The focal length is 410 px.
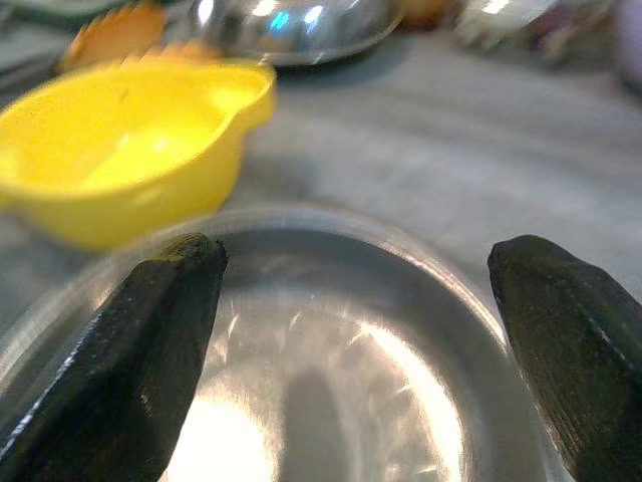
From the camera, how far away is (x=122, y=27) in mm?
333

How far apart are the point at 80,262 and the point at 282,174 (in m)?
0.111

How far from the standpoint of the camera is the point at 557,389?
7.2cm

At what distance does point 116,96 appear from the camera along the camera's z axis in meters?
0.211

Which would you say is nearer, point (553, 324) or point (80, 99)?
point (553, 324)

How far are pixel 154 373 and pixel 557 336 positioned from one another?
6.8 centimetres

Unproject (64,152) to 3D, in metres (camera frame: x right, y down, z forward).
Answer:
(-0.129, -0.041, 0.204)

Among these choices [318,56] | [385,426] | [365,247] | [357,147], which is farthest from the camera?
[318,56]

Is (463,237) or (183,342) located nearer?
(183,342)

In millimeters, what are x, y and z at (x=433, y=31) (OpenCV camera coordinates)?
(103, -185, 370)

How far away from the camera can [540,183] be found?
22.1cm

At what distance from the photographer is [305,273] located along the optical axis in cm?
16.3

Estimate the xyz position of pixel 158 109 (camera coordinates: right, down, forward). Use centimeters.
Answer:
(-8.5, -6.5, 21.4)

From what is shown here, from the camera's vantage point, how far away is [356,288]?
0.157 m

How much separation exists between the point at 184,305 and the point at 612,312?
70 millimetres

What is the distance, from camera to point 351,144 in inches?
9.91

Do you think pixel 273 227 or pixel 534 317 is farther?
pixel 273 227

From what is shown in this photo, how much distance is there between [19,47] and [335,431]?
439 mm

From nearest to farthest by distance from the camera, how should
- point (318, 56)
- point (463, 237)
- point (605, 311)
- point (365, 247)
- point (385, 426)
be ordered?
point (605, 311) < point (385, 426) < point (365, 247) < point (463, 237) < point (318, 56)

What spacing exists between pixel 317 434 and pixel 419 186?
13.9 centimetres

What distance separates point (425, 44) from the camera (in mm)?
351

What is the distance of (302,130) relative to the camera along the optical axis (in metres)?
0.264

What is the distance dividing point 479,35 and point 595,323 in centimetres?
31.2
